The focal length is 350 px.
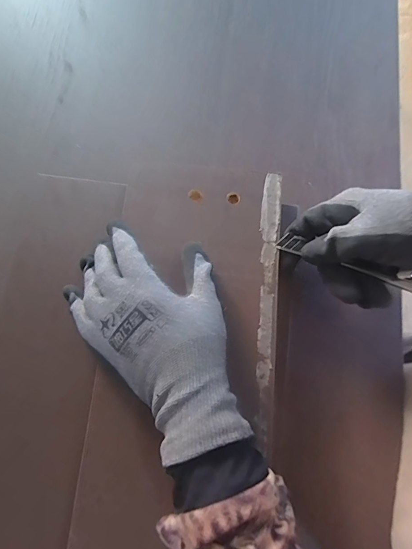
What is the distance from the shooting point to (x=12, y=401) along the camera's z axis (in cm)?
32.8

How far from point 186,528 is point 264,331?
14.7 cm

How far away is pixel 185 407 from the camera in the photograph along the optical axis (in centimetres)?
22.2

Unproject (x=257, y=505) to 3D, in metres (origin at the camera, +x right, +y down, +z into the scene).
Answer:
(0.030, 0.132, 0.198)

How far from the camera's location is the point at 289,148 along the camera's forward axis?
0.383 meters

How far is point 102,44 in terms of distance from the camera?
414 millimetres

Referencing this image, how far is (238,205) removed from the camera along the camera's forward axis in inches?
12.67

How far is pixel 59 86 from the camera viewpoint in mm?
399

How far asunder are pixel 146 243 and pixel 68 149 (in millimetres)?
158

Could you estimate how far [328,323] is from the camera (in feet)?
1.075

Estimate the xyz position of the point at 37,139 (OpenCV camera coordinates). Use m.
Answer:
(-0.184, -0.148, 0.378)

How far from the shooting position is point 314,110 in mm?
395

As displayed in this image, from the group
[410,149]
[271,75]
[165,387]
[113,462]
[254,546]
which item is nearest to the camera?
[254,546]

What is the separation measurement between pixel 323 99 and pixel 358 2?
0.155 meters

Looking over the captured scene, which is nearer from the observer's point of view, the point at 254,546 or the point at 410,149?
the point at 254,546

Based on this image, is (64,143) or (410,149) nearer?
(64,143)

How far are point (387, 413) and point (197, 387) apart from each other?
0.195 meters

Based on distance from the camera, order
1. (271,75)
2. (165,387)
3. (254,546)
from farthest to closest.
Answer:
(271,75) > (165,387) > (254,546)

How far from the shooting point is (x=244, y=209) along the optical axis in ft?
1.053

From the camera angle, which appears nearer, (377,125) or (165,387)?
(165,387)

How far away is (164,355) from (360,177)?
28.8cm

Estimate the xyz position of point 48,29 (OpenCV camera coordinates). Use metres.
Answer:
(-0.191, -0.297, 0.420)

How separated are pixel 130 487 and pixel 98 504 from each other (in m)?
0.025
